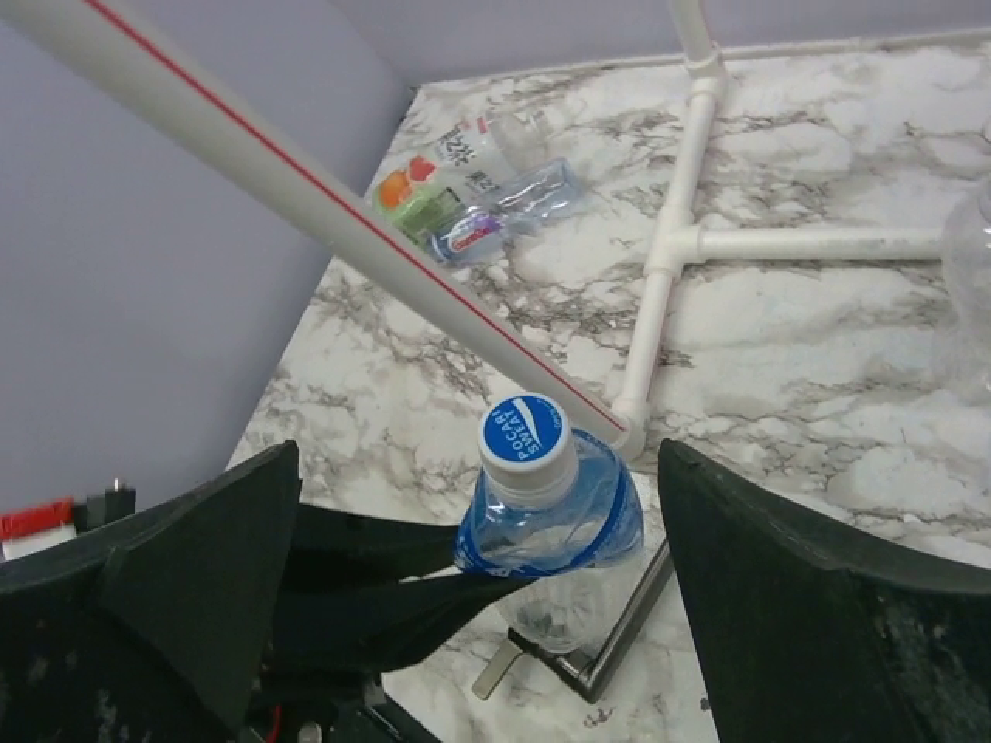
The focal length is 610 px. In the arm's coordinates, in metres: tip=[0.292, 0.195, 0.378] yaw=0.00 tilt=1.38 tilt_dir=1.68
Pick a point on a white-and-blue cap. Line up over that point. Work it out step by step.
White-and-blue cap: pixel (527, 432)
Spot straight below the gripper: (610, 526)
Gap right in the picture ≈ -0.004 m
Gap up in the picture ≈ 0.019 m
Picture right, in the arm's axes = (cos(yaw), sin(yaw)) = (cos(0.00), sin(0.00)) = (1.000, 0.000)
Picture up, in the arm's axes = (-sin(yaw), cos(yaw)) = (0.000, 1.000)
Move = gap right * picture right + gap up * picture up = -0.004 * (1.000, 0.000) + 0.019 * (0.000, 1.000) = (-0.004, 0.019) m
New position = tip + move = (0.292, 0.195) + (-0.004, 0.019) = (0.288, 0.214) m
Length of the move = sqrt((-0.004)^2 + 0.019^2) = 0.019 m
Lined up to begin with (within 0.02 m)? 0.019 < 0.02, so yes
